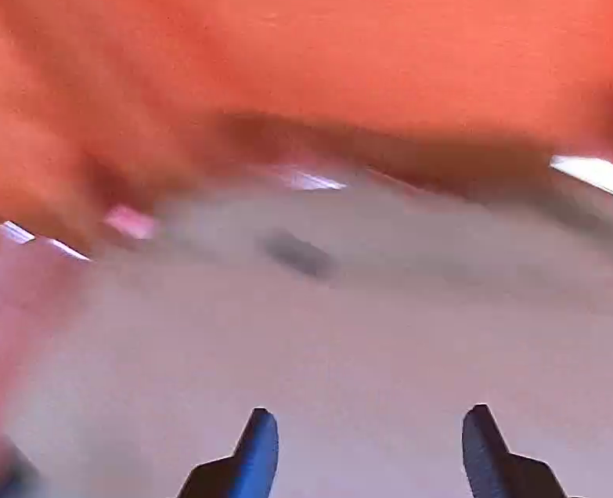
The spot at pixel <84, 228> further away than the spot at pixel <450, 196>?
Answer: Yes.
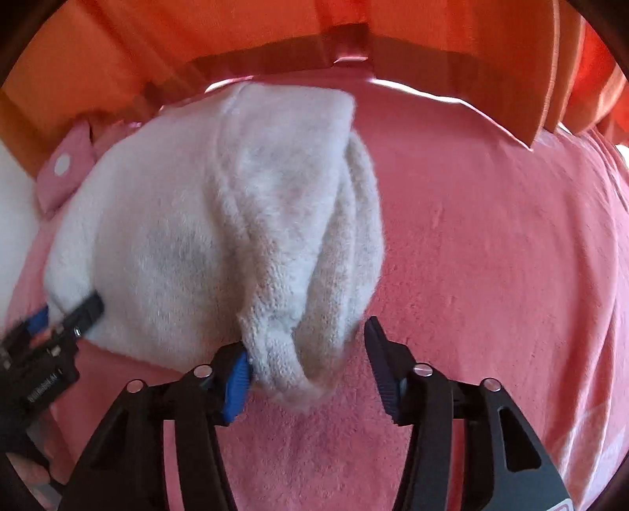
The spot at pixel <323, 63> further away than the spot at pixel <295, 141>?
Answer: Yes.
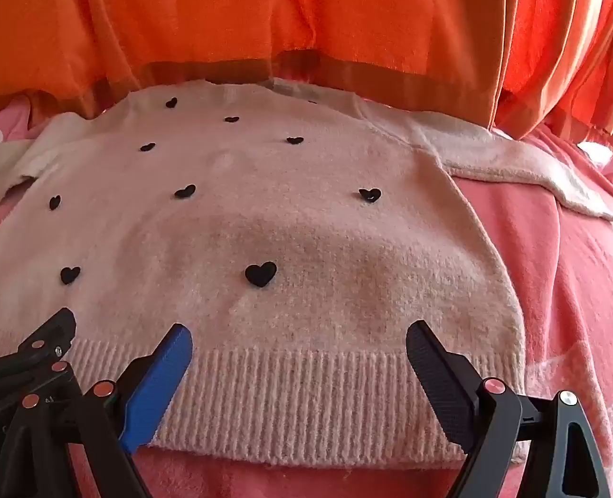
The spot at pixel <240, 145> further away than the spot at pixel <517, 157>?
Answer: No.
